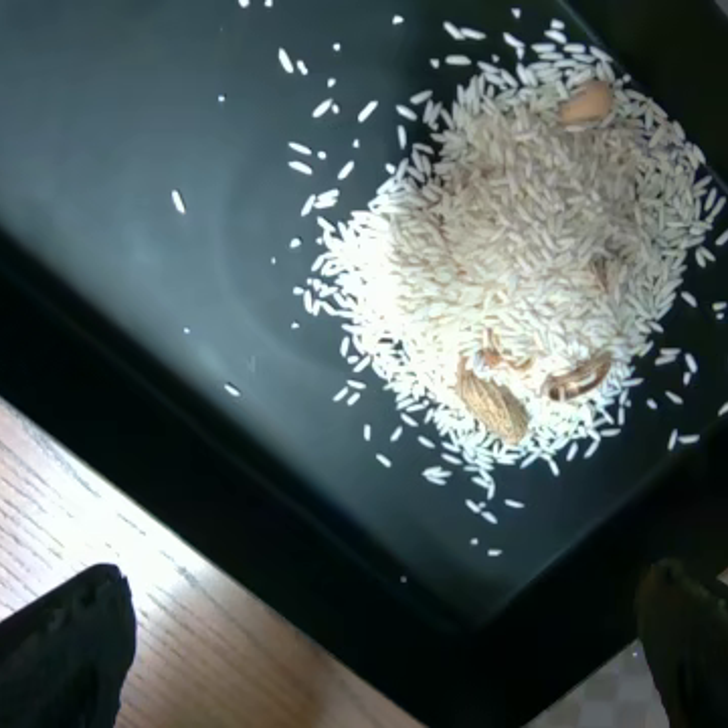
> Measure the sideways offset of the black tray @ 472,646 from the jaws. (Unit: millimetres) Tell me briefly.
That's 33 millimeters to the right.
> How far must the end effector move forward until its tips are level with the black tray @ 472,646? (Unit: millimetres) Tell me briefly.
94 millimeters ahead.
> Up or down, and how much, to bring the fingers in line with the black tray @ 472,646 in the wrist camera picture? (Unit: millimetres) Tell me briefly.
119 millimeters down relative to the gripper axis.
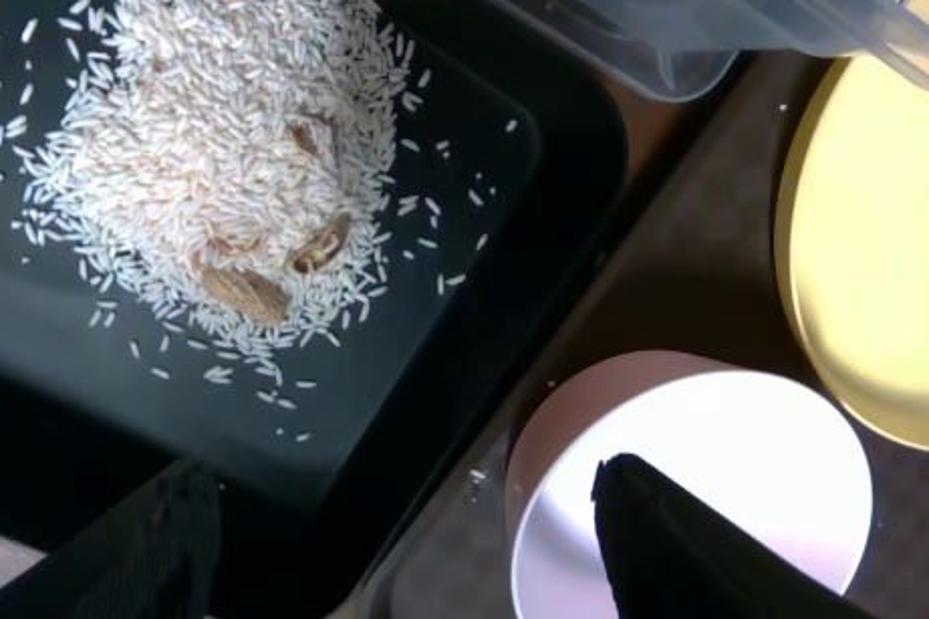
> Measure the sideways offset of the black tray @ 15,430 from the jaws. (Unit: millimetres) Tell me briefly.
That's 122 millimeters to the left.
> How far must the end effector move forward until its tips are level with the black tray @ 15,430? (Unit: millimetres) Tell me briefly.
89 millimeters ahead.
